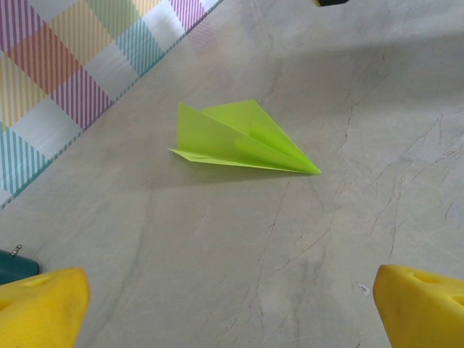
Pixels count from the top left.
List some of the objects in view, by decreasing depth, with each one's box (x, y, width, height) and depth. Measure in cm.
colorful checkered cloth: [0, 0, 220, 209], 53.5 cm
green paper airplane: [170, 100, 150, 75], 31.7 cm

